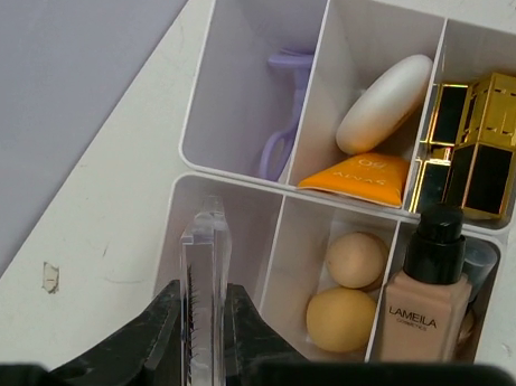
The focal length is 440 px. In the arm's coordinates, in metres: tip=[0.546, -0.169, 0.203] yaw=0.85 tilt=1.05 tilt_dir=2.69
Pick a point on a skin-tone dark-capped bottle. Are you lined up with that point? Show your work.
Skin-tone dark-capped bottle: pixel (428, 297)
Going straight down, the gripper lands at: (284, 293)
Error right in the picture: about 0.068 m
Error up in the picture: about -0.002 m
Picture right, in the arm's axes = (cos(yaw), sin(yaw)) = (cos(0.85), sin(0.85)) = (0.660, 0.751)
Picture up, in the arm's axes = (-sin(yaw), cos(yaw)) = (-0.751, 0.660)
Move = error right * picture right + error up * picture up = 0.068 * (0.660, 0.751) + (-0.002) * (-0.751, 0.660) = (0.046, 0.050) m
New position = tip + move = (0.546, -0.169) + (0.046, 0.050) = (0.592, -0.119) m
Distance to move = sqrt(0.046^2 + 0.050^2) = 0.068 m
Lined up (within 0.02 m)? 0.068 >= 0.02, so no
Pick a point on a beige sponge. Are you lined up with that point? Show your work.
Beige sponge: pixel (356, 260)
Going straight down, the gripper lands at: (284, 293)
Error right in the picture: about 0.030 m
Error up in the picture: about 0.019 m
Picture right, in the arm's axes = (cos(yaw), sin(yaw)) = (cos(0.85), sin(0.85)) = (0.660, 0.751)
Picture up, in the arm's axes = (-sin(yaw), cos(yaw)) = (-0.751, 0.660)
Move = error right * picture right + error up * picture up = 0.030 * (0.660, 0.751) + 0.019 * (-0.751, 0.660) = (0.006, 0.035) m
New position = tip + move = (0.546, -0.169) + (0.006, 0.035) = (0.552, -0.134) m
Distance to move = sqrt(0.006^2 + 0.035^2) = 0.036 m
Lined up (within 0.02 m)? 0.036 >= 0.02, so no
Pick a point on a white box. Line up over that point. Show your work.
White box: pixel (243, 179)
Going straight down, the gripper lands at: (284, 293)
Error right in the picture: about -0.007 m
Error up in the picture: about 0.052 m
Picture right, in the arm's axes = (cos(yaw), sin(yaw)) = (cos(0.85), sin(0.85)) = (0.660, 0.751)
Picture up, in the arm's axes = (-sin(yaw), cos(yaw)) = (-0.751, 0.660)
Move = error right * picture right + error up * picture up = -0.007 * (0.660, 0.751) + 0.052 * (-0.751, 0.660) = (-0.044, 0.029) m
New position = tip + move = (0.546, -0.169) + (-0.044, 0.029) = (0.502, -0.140) m
Distance to move = sqrt((-0.044)^2 + 0.029^2) = 0.053 m
Lined up before moving (within 0.02 m)? 0.053 >= 0.02, so no
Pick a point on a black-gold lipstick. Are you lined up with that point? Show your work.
Black-gold lipstick: pixel (472, 140)
Going straight down, the gripper lands at: (284, 293)
Error right in the picture: about 0.092 m
Error up in the picture: about 0.081 m
Picture right, in the arm's axes = (cos(yaw), sin(yaw)) = (cos(0.85), sin(0.85)) = (0.660, 0.751)
Picture up, in the arm's axes = (-sin(yaw), cos(yaw)) = (-0.751, 0.660)
Move = error right * picture right + error up * picture up = 0.092 * (0.660, 0.751) + 0.081 * (-0.751, 0.660) = (0.000, 0.123) m
New position = tip + move = (0.546, -0.169) + (0.000, 0.123) = (0.546, -0.046) m
Distance to move = sqrt(0.000^2 + 0.123^2) = 0.123 m
Lined up (within 0.02 m)? 0.123 >= 0.02, so no
